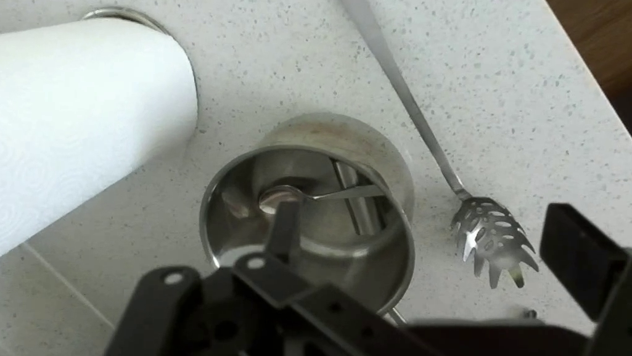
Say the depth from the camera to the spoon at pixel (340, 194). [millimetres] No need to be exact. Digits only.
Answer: 402
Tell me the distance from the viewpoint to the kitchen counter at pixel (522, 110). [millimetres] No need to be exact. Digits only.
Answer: 361
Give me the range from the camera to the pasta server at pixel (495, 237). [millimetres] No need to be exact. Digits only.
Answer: 380
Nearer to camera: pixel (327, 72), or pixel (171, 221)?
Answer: pixel (327, 72)
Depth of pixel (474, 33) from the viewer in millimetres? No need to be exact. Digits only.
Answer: 345
